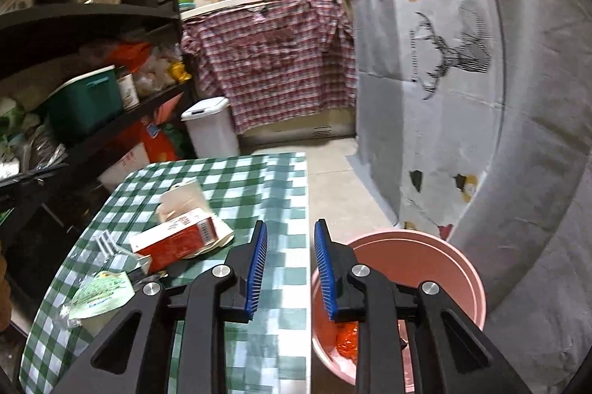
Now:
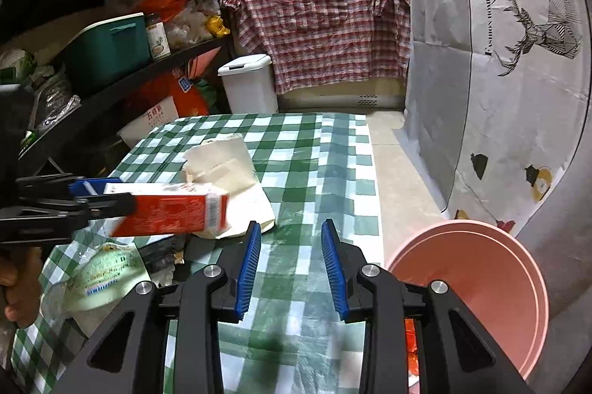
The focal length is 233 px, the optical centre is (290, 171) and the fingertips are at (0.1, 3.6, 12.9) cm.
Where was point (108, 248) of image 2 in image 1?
[104, 275]
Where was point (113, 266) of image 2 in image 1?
[108, 288]
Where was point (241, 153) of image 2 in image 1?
[201, 195]
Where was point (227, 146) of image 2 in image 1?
[191, 189]
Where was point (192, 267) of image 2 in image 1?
[173, 282]
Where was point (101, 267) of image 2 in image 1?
[99, 288]
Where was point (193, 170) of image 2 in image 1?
[166, 211]
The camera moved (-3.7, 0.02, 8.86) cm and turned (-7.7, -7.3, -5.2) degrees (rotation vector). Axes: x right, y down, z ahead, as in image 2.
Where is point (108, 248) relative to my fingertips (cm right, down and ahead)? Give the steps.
Same point in image 1: (104, 275)
Lens distortion: too large to triangulate
Estimated depth ≈ 19.2 cm
Right of the camera ≈ -20.5 cm
Down from the camera ≈ 8.8 cm
From the fingertips = (right, down, depth) − fingertips = (-20.5, 8.8, 19.2) − (0.1, 3.6, 12.9) = (-20.6, 5.2, 6.3) cm
Between the fingers? no
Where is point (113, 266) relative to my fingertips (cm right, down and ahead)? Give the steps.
Same point in image 1: (108, 288)
Lens distortion: too large to triangulate
Estimated depth ≈ 16.3 cm
Right of the camera ≈ -17.3 cm
Down from the camera ≈ 9.3 cm
From the fingertips = (right, down, depth) − fingertips = (-17.3, 9.3, 16.3) − (0.1, 3.6, 12.9) = (-17.4, 5.7, 3.4) cm
Between the fingers? no
